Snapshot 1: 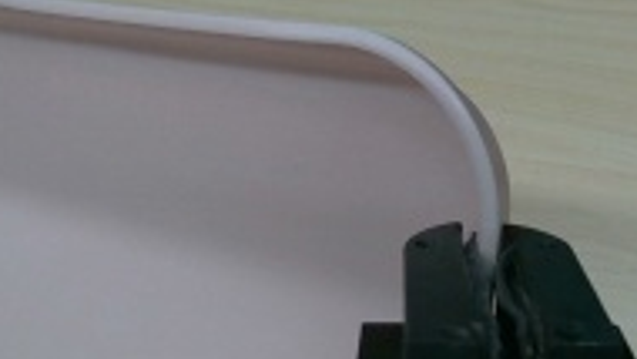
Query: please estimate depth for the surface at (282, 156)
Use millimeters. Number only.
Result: 178
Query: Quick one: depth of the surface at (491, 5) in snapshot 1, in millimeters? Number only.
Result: 408
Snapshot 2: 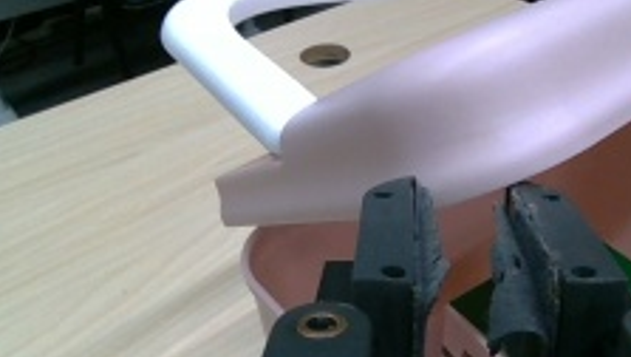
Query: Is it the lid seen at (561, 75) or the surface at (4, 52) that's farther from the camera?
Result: surface at (4, 52)
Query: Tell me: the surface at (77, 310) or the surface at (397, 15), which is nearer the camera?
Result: surface at (77, 310)
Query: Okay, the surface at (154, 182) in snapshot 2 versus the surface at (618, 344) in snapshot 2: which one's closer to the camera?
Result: surface at (618, 344) in snapshot 2
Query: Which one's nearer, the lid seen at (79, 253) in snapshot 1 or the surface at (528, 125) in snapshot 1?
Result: lid seen at (79, 253) in snapshot 1
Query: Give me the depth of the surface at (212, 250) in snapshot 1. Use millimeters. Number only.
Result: 193
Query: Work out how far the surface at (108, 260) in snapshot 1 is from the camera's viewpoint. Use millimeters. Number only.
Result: 209
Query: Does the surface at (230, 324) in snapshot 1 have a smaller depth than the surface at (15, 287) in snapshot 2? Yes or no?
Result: Yes.
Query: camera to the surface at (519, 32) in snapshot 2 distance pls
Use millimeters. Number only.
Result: 118
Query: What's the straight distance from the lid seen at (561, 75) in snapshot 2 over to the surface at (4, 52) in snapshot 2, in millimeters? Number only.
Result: 2130
